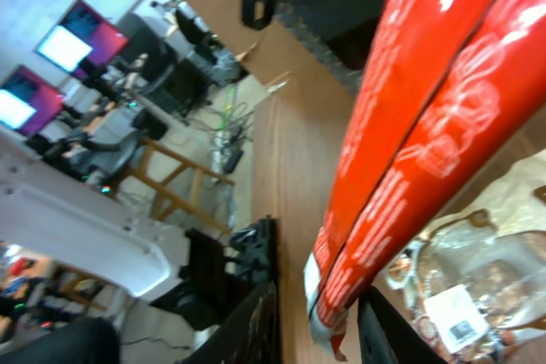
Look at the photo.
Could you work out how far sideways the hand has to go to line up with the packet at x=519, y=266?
Right by 17.2 centimetres.
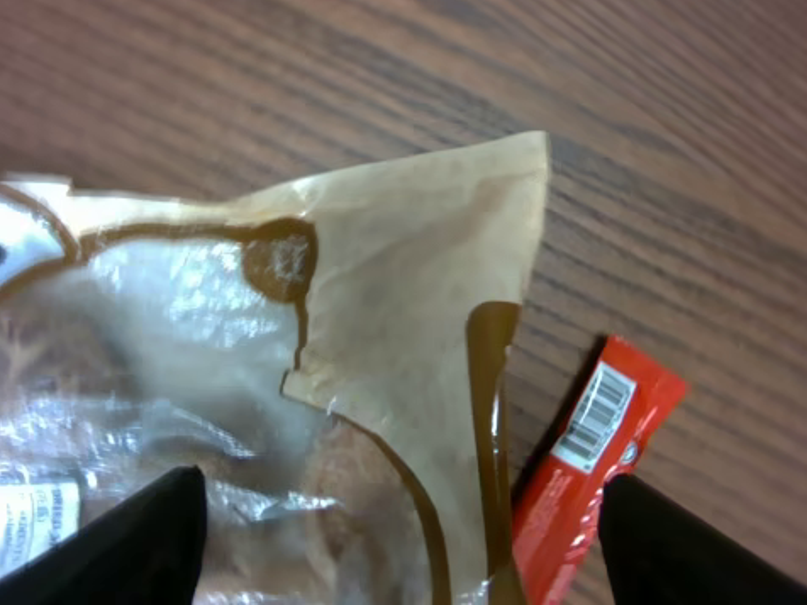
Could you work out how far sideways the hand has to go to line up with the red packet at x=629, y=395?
Right by 6.8 centimetres.
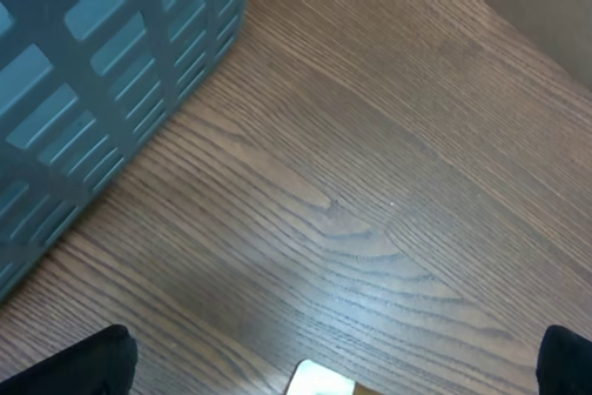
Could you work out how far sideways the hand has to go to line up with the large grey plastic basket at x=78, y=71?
Left by 8.5 centimetres.
